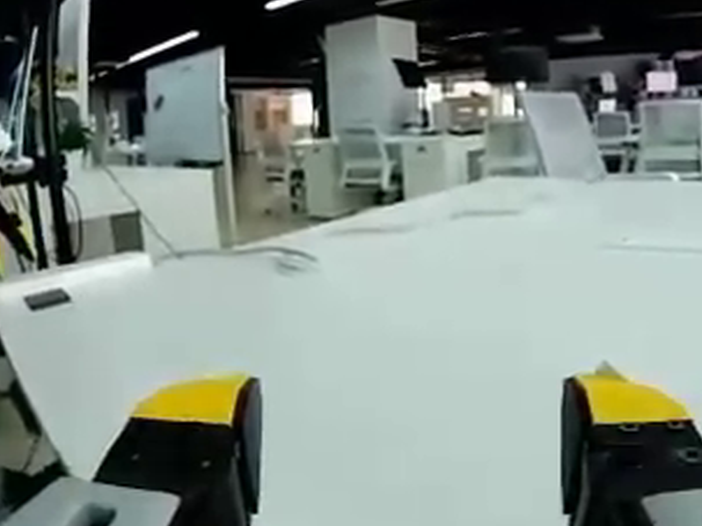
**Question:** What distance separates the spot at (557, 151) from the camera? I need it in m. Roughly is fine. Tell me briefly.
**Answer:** Approximately 1.4 m.

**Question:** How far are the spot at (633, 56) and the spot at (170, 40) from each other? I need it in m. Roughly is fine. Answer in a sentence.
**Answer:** It comes to 4.9 m.

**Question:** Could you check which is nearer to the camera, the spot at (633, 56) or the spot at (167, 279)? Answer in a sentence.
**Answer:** That's the spot at (167, 279).

